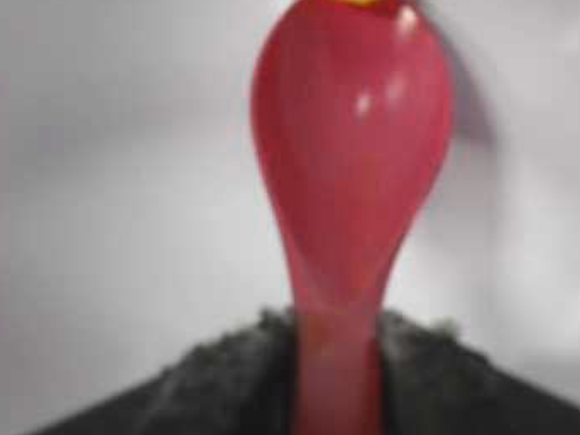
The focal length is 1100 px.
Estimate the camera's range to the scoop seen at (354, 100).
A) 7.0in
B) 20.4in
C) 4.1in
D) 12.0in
A)
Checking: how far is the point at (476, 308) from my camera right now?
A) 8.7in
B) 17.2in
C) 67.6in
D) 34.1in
A)
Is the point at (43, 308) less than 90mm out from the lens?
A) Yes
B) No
B)
